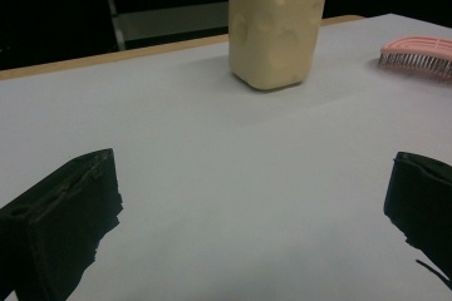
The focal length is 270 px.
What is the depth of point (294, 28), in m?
0.276
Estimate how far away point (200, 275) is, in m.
0.154
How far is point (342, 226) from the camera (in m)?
0.178
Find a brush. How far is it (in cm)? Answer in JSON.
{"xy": [435, 55], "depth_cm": 34.1}
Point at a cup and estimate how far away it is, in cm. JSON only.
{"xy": [274, 39], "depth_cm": 27.5}
